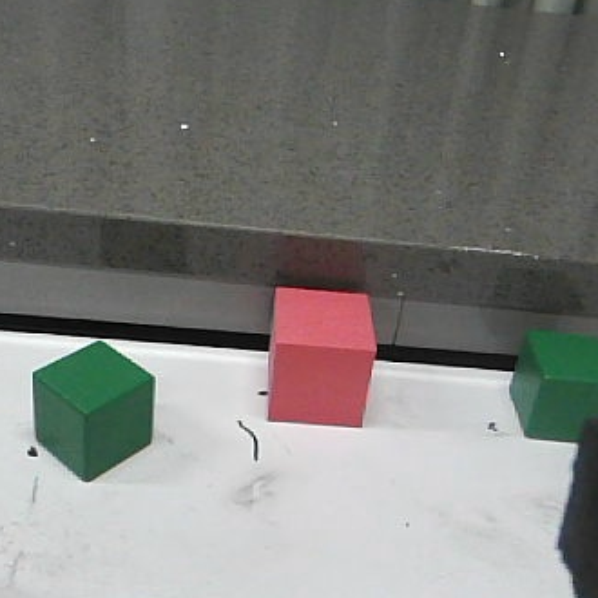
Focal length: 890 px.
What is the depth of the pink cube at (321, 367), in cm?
55.0
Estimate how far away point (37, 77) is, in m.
0.737
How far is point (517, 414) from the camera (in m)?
0.570
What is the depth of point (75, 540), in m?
0.450
